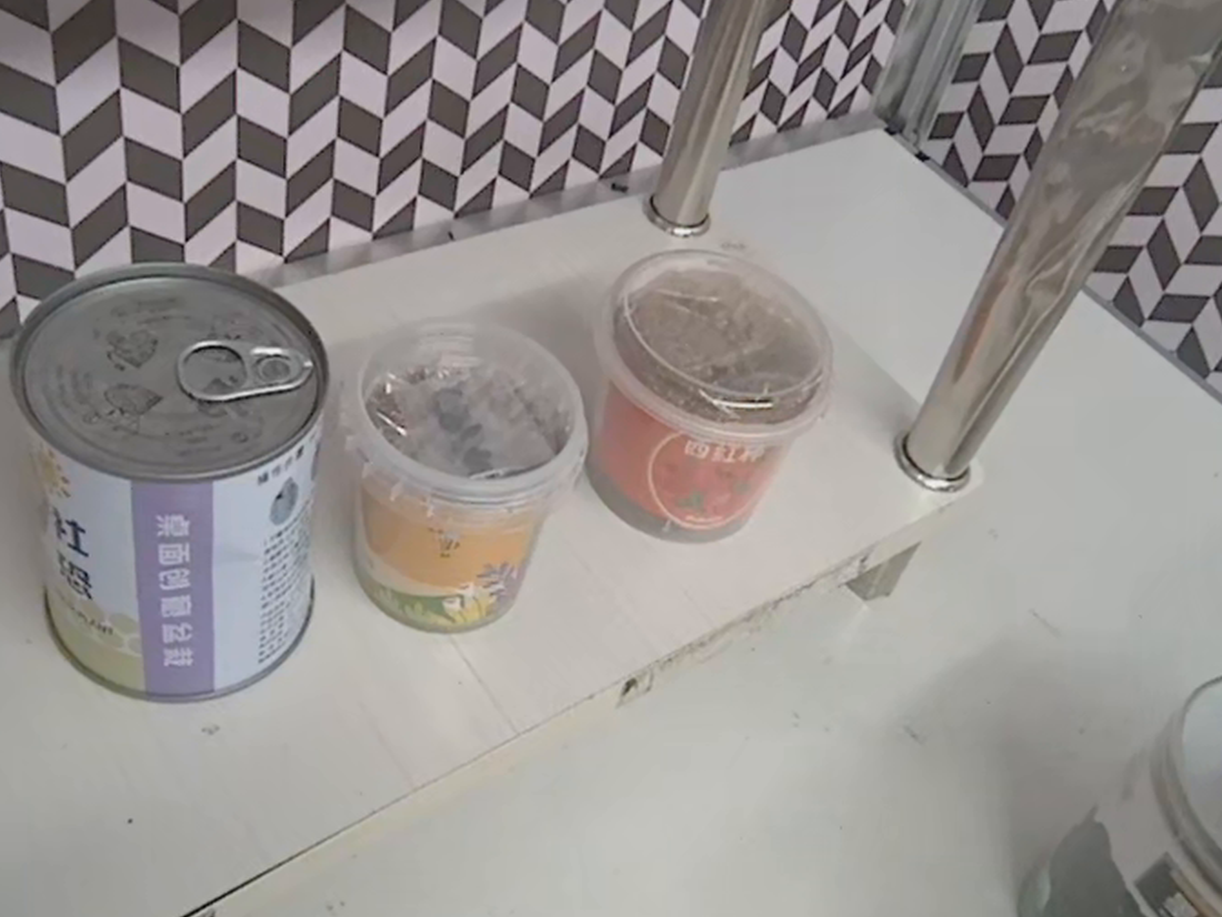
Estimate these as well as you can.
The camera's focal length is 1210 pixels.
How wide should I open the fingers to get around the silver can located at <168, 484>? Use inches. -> Approximately 2.5 inches.
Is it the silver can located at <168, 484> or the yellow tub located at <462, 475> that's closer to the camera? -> It looks like the silver can is nearer.
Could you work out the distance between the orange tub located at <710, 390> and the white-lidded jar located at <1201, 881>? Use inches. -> About 7.5 inches, straight-line.
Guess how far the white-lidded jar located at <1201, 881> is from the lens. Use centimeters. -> About 35.2 centimeters.
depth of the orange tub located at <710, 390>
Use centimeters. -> About 37.5 centimeters.
